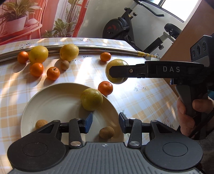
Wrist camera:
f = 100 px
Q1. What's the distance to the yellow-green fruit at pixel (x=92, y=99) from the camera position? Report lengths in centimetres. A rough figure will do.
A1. approximately 19 centimetres

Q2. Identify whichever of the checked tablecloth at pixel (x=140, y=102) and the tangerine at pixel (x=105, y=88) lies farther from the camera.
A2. the checked tablecloth

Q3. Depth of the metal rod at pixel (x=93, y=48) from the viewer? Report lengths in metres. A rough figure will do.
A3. approximately 0.35 metres

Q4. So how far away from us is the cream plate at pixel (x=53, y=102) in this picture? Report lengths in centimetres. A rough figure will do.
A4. approximately 19 centimetres

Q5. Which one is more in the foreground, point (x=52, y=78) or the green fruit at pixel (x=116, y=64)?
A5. the green fruit at pixel (x=116, y=64)

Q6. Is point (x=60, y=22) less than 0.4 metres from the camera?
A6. no

